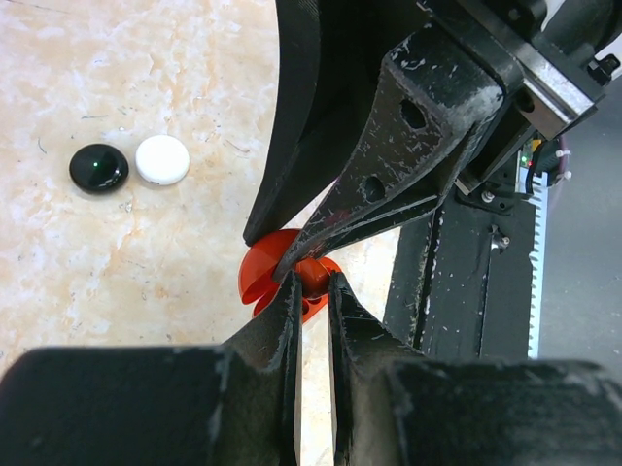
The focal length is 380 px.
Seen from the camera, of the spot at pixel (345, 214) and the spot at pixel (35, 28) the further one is the spot at pixel (35, 28).
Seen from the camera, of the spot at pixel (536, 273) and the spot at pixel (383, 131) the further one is the spot at pixel (536, 273).
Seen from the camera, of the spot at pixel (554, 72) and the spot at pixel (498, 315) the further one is the spot at pixel (498, 315).
